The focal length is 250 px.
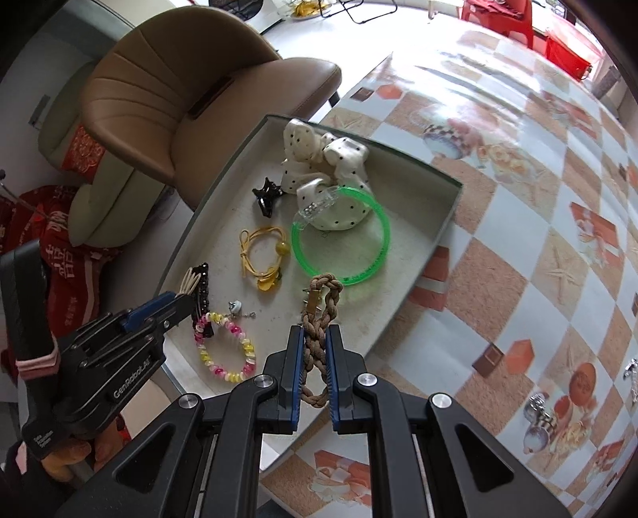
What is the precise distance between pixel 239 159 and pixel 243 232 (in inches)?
3.19

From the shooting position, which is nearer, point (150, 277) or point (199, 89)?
point (199, 89)

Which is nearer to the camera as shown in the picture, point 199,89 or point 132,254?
point 199,89

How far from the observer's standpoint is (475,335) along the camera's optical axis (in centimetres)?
16.1

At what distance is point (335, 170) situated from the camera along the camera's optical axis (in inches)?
7.41

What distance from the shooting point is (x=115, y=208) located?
89.8 centimetres

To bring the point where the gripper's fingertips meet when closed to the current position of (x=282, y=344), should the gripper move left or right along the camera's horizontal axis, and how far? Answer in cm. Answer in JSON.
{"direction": "left", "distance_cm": 2.8}

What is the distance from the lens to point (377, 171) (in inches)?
7.86

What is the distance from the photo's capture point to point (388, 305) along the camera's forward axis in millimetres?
186

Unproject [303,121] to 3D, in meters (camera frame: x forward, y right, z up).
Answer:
(0.205, -0.009, 0.145)

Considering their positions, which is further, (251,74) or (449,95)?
(251,74)

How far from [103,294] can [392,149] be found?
1.997 metres

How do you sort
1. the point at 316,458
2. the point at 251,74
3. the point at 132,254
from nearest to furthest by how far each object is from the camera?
the point at 316,458 → the point at 251,74 → the point at 132,254

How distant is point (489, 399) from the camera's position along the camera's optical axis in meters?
0.144

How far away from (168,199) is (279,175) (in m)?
1.290

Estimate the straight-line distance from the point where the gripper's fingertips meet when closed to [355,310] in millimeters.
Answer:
73

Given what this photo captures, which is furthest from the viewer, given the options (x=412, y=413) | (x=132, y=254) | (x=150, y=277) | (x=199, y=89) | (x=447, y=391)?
(x=132, y=254)

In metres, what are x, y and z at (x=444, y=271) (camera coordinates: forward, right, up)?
(0.178, 0.106, 0.001)

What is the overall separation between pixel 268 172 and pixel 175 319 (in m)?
0.175

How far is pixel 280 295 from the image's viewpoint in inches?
8.53

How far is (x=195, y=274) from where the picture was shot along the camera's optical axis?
9.91 inches

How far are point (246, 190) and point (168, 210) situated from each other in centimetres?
121.9

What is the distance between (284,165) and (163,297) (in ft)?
0.529

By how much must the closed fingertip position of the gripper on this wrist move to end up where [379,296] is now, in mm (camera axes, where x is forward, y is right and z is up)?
(60, 52, 17)

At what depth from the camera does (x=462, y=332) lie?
0.542 feet

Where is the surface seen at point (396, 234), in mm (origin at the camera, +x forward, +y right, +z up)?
(192, 69, 31)

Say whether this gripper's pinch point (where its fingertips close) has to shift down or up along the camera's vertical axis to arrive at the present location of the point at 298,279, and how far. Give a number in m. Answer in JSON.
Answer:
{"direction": "up", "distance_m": 0.030}
